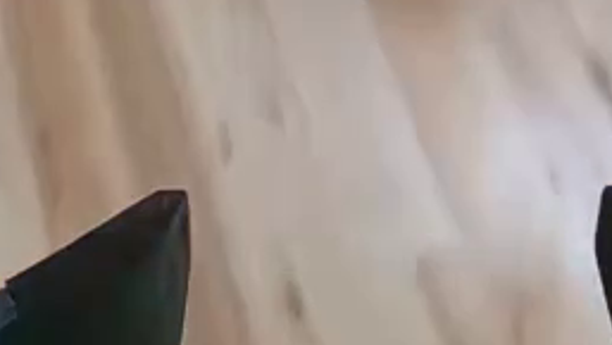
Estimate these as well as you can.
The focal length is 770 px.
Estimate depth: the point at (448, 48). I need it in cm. 33.6 centimeters
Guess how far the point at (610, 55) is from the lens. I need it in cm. 31.9 centimeters
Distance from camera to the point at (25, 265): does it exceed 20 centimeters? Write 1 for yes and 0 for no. 1
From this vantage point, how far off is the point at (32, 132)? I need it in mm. 373 millimeters
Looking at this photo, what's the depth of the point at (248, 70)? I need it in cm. 35.5 centimeters
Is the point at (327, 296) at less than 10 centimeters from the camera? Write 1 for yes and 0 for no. 0
